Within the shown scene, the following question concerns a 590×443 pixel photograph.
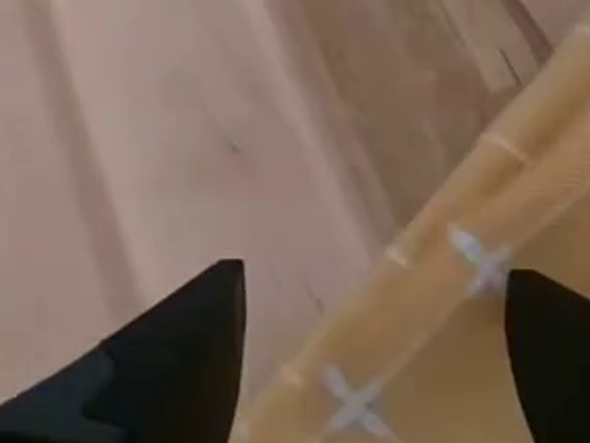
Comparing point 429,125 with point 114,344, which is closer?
point 114,344

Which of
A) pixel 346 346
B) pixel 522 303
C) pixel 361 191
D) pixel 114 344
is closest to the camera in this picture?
pixel 114 344

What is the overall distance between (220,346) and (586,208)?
0.07m

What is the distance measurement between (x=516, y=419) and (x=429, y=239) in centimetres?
3.4

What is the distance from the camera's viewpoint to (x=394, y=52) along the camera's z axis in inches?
5.87

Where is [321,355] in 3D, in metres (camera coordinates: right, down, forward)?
(0.005, 0.024, 0.121)

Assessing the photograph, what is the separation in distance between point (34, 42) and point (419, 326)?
114 mm

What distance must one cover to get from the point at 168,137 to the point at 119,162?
0.041 feet

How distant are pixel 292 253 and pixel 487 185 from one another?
0.04 m

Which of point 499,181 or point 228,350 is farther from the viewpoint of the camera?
point 499,181

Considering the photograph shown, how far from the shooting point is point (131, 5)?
161mm

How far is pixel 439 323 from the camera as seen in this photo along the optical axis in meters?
0.12

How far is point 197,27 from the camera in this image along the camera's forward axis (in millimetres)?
157

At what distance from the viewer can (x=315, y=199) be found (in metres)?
0.14

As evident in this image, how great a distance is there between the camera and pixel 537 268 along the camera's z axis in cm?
11.5

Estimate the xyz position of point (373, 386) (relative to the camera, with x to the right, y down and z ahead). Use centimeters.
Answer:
(1.4, 2.9, 11.9)

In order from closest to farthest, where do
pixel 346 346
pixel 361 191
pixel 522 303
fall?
pixel 522 303
pixel 346 346
pixel 361 191

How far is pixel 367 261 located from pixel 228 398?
0.172ft

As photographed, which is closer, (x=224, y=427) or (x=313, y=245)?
(x=224, y=427)

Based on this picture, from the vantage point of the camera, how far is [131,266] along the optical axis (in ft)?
0.47

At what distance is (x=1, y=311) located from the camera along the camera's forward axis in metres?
0.15

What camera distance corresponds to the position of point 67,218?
5.87 inches

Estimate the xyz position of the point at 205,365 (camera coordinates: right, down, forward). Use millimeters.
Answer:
(-10, 17, 80)
